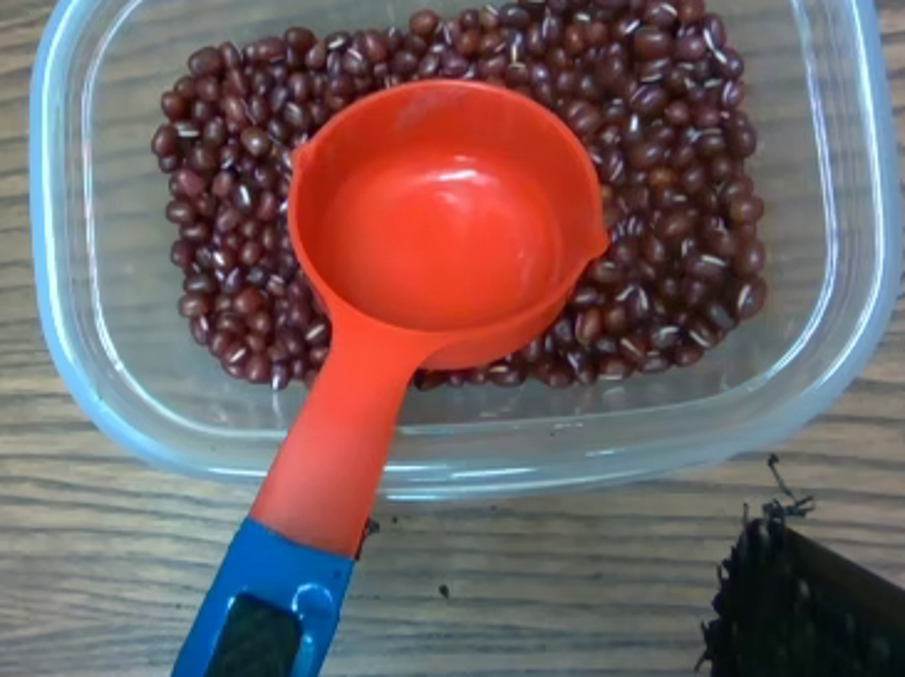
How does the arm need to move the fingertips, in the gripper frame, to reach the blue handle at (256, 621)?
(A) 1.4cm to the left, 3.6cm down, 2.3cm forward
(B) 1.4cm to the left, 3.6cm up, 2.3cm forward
(A)
